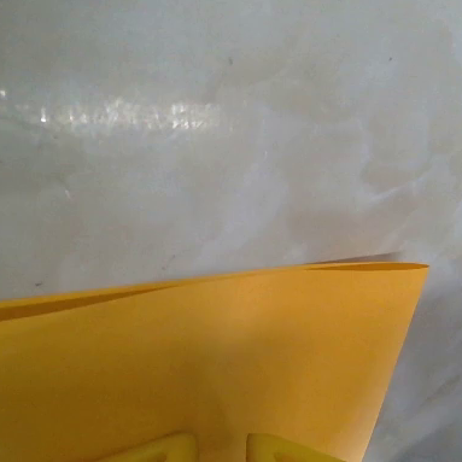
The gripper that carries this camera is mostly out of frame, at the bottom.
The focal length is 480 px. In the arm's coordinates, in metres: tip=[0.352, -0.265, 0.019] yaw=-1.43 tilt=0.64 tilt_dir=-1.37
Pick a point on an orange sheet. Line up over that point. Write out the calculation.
Orange sheet: pixel (24, 390)
Spot straight below the gripper: (215, 450)
Offset right in the picture ≈ -0.033 m
Offset up in the picture ≈ 0.029 m
Picture right, in the arm's axes = (cos(yaw), sin(yaw)) = (cos(-1.43), sin(-1.43)) = (0.140, -0.990)
Picture up, in the arm's axes = (-sin(yaw), cos(yaw)) = (0.990, 0.140)
Move = offset right · picture right + offset up · picture up = -0.033 · (0.140, -0.990) + 0.029 · (0.990, 0.140) = (0.024, 0.037) m
Goal = tip + move = (0.352, -0.265) + (0.024, 0.037) = (0.376, -0.228) m
Length of the move = √(0.024² + 0.037²) = 0.044 m
Lined up before the move (within 0.02 m)? 0.044 ≥ 0.02, so no
